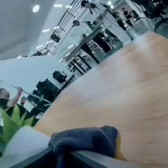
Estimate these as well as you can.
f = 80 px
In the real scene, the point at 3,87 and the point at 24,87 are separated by 0.88 m, point to point.
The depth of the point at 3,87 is 2.37 m.
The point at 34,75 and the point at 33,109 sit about 2.86 m from each other.
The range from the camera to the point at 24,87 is 3.10 m.
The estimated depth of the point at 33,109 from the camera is 1.50 m.
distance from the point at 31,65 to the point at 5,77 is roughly 1.54 m
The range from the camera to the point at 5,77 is 2.67 m.
